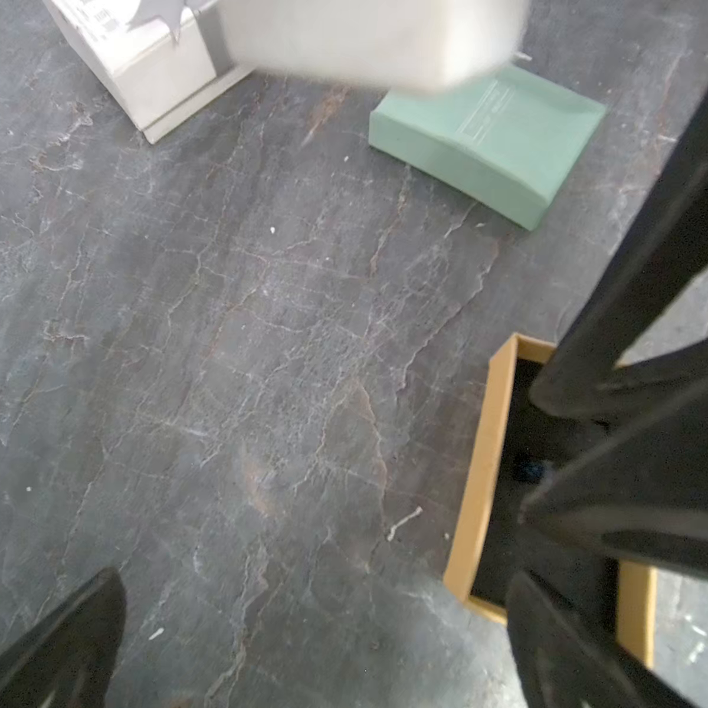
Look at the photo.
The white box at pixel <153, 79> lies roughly 192 mm from the fingertips.
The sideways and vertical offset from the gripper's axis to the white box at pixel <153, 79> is 71 mm to the left and 110 mm up.
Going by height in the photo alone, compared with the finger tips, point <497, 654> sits lower.
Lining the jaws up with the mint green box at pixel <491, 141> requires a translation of 68 mm to the right and 88 mm up.
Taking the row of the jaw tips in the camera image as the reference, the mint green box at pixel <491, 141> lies above it.
